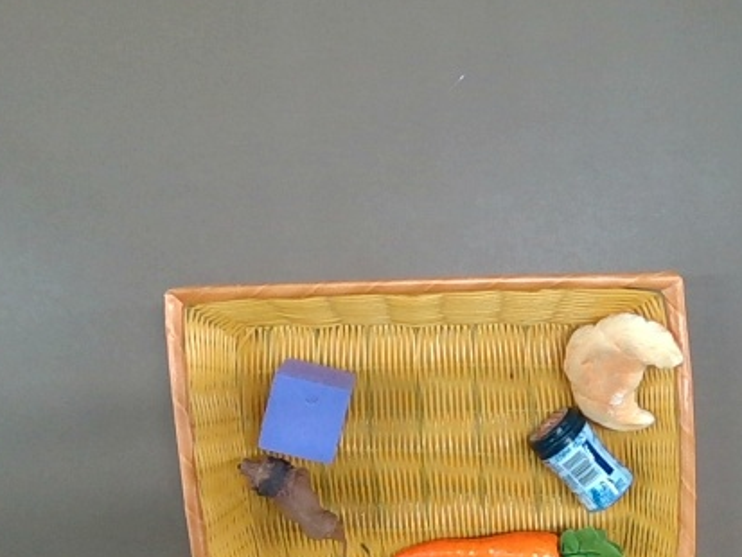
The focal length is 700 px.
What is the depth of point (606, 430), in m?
0.588
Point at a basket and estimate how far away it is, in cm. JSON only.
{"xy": [453, 358], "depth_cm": 58.6}
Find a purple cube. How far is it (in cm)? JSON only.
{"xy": [304, 415], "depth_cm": 52.7}
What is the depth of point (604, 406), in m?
0.546
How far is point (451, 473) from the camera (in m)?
0.598
